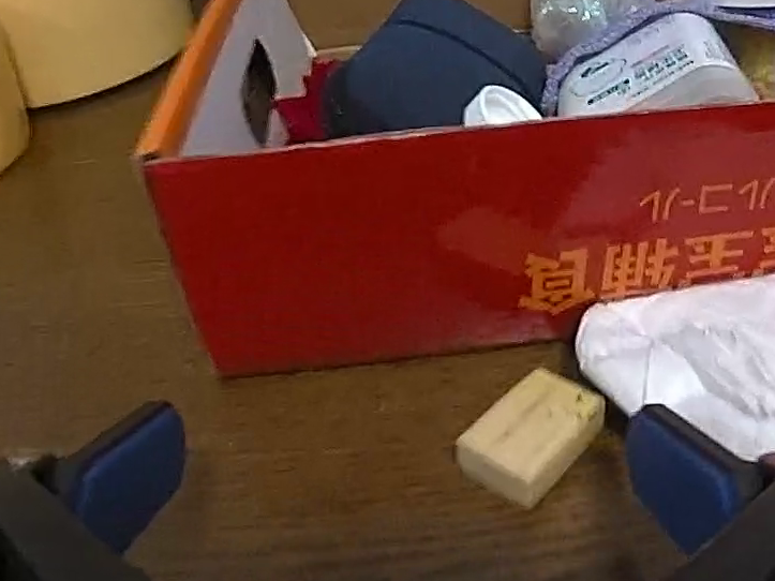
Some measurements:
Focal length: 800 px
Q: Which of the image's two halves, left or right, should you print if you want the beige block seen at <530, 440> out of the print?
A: Left
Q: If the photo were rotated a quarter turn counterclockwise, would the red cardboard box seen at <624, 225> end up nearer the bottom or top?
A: Top
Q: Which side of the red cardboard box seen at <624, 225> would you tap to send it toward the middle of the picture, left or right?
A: Right
